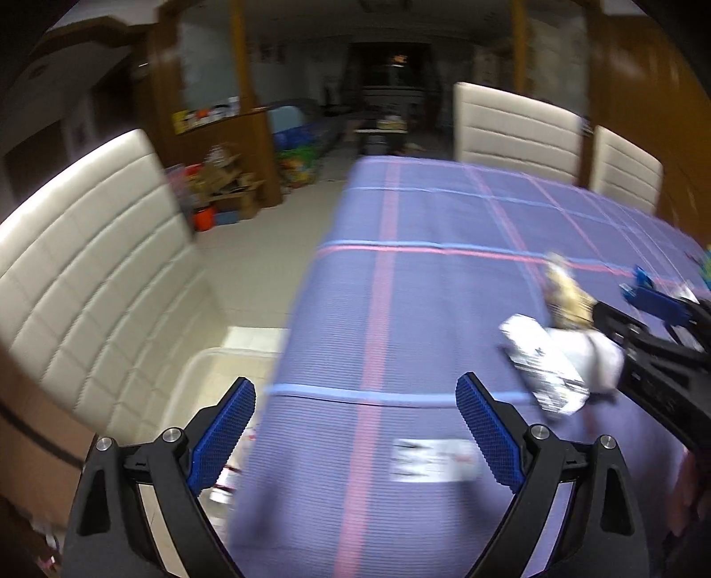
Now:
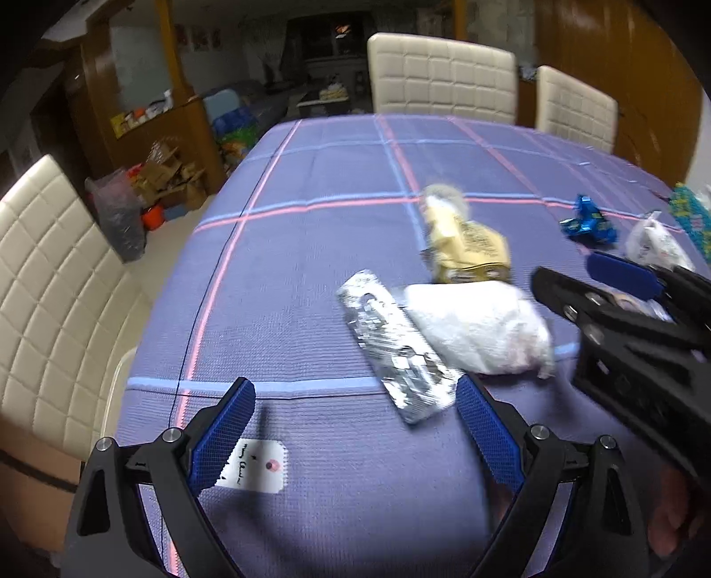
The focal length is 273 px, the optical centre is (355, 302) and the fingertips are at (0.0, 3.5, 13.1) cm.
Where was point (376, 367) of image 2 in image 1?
[531, 384]
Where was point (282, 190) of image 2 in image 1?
[412, 228]
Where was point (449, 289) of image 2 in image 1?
[571, 334]
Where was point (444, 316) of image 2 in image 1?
[571, 350]
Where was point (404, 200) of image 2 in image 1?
[515, 257]
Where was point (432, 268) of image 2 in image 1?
[556, 317]
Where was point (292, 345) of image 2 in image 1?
[462, 365]
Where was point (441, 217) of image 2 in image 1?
[564, 282]
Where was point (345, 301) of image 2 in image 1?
[507, 334]
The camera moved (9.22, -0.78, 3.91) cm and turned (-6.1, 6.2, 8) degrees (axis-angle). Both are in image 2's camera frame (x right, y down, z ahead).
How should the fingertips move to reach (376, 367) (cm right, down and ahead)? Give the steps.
In image 1: (531, 384)
Lens distortion: too large to triangulate
Depth by eye ≈ 12.1 cm
Right of the camera = (x - centre x) * depth / focal length = (376 - 355) * 12.1 / 273 = 0.9 cm
Down from the camera = (y - centre y) * depth / focal length = (367 - 302) * 12.1 / 273 = 2.9 cm
From the fingertips = (right, down, depth) - fingertips = (0.9, 2.9, 12.1) - (0.0, 3.5, 13.1) = (0.9, -0.6, -1.0) cm
If I closed now, would that point be between the fingertips? yes
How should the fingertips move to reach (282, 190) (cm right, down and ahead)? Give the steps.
In image 1: (412, 228)
Lens distortion: too large to triangulate
Depth by eye ≈ 25.9 cm
Right of the camera ≈ -7.6 cm
Down from the camera ≈ -11.6 cm
From the fingertips = (right, down, depth) - fingertips = (-7.6, -11.6, 25.9) - (0.0, 3.5, 13.1) = (-7.6, -15.1, 12.8) cm
If I closed now, would that point be between the fingertips? no
